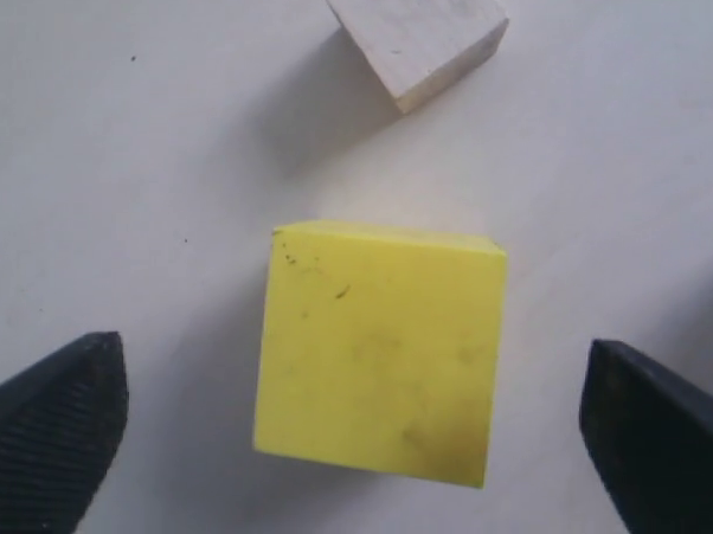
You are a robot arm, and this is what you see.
Question: Which way is the small pale wood cube at x=424, y=24 from the gripper, left or right?
A. left
B. right
Answer: B

Question: What's the distance between the gripper's fingertips and the yellow cube at x=383, y=329?
A. 2.5 cm
B. 4.0 cm
Answer: A

Question: image from the wrist: is it up or down to get on the small pale wood cube at x=424, y=24
A. up
B. down
Answer: A

